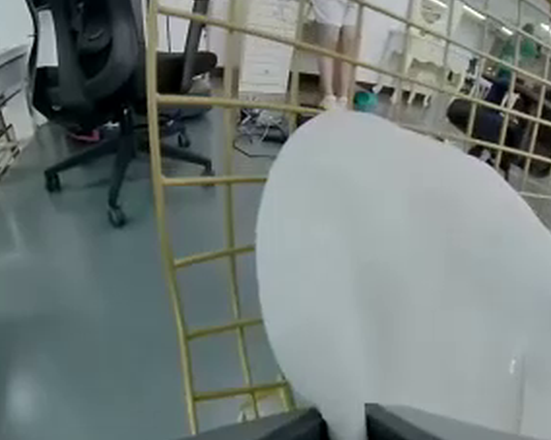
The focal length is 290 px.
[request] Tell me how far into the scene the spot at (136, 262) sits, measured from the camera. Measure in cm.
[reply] 80.3cm
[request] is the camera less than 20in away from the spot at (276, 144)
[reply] no
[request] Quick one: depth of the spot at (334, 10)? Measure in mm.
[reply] 1914mm
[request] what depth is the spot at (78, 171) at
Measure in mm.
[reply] 1172mm
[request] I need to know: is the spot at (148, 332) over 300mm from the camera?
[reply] yes
